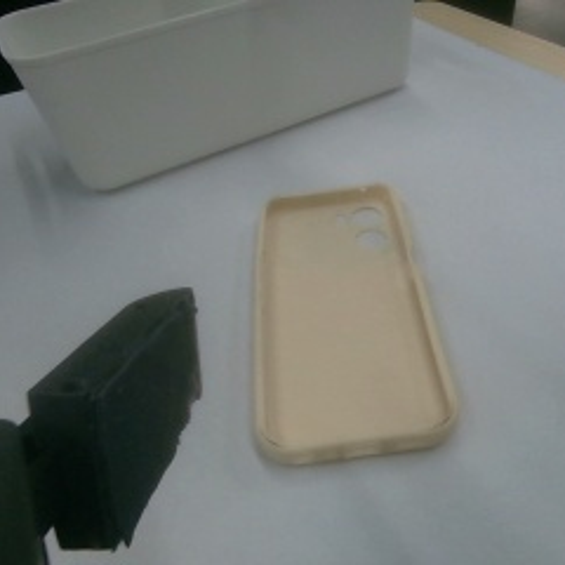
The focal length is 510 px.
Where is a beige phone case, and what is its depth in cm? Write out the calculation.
Position in the image: (354, 387)
Edge pixels: (255, 335), (428, 313)
Size in pixels = √((428 − 255)² + (335 − 313)²) = 174 px
Actual size ≈ 8.3 cm
Distance = focal length × actual size / size in pixels = 510 × 8.3 / 174 = 24.3 cm
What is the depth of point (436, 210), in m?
0.30
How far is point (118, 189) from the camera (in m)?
0.34
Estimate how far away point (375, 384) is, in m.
0.22
